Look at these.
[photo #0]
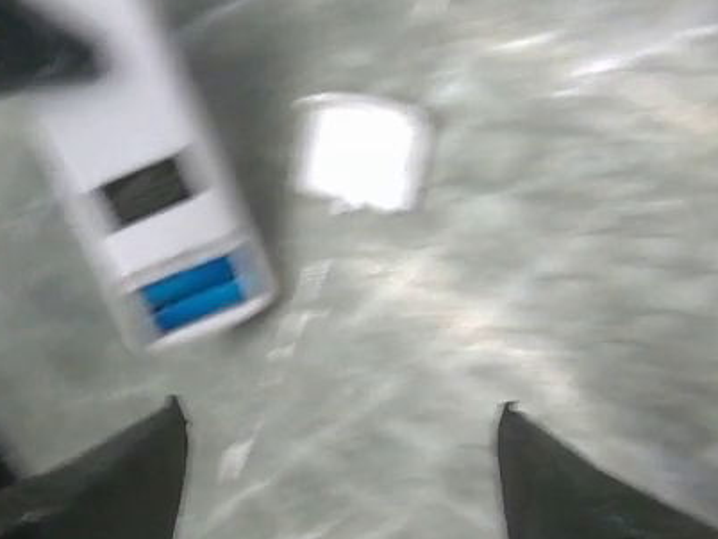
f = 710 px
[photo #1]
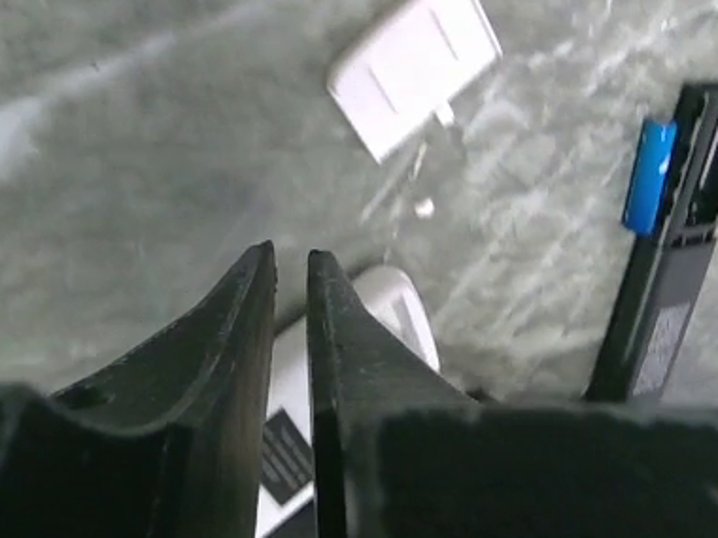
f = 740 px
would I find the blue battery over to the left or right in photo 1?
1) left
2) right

2

